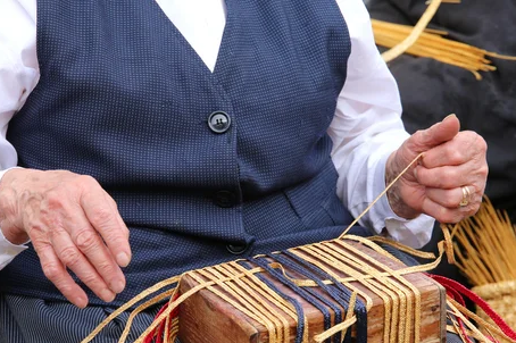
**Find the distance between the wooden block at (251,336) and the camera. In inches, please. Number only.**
55.1

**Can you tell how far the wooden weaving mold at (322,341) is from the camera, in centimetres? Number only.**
144.5

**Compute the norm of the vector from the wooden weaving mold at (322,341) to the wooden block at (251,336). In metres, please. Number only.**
0.083

